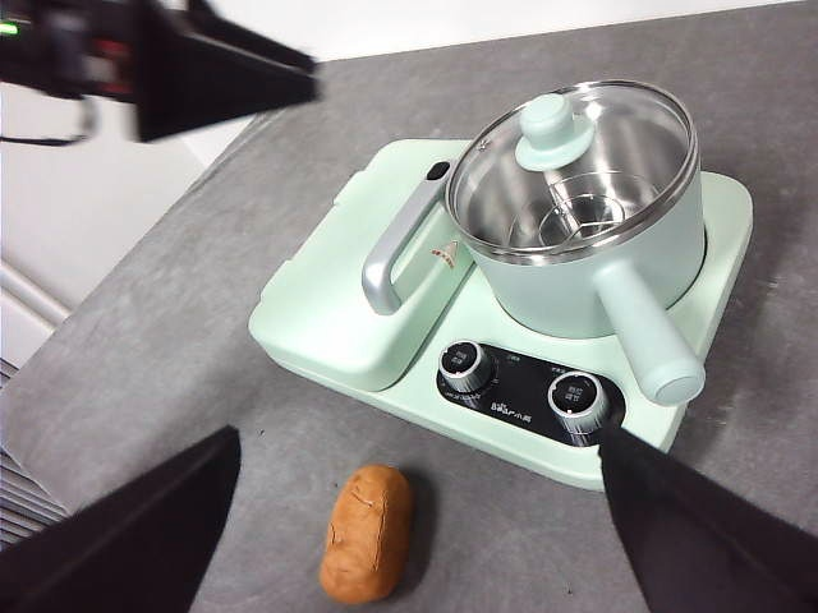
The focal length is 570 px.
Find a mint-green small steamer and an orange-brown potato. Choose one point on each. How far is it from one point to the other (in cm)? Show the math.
Mint-green small steamer: at (577, 300), depth: about 35.5 cm
Orange-brown potato: at (366, 533), depth: about 37.7 cm
Gap across the image: about 20.1 cm
Depth gap = 37.7 - 35.5 = 2.2 cm
Straight-line distance = sqrt(gap across the image^2 + depth gap^2) = sqrt(20.1^2 + 2.2^2) = 20.2 cm
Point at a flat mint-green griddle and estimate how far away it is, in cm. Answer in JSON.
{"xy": [334, 307], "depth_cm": 46.4}
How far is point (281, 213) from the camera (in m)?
0.769
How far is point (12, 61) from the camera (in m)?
0.269
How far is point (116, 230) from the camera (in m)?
1.455
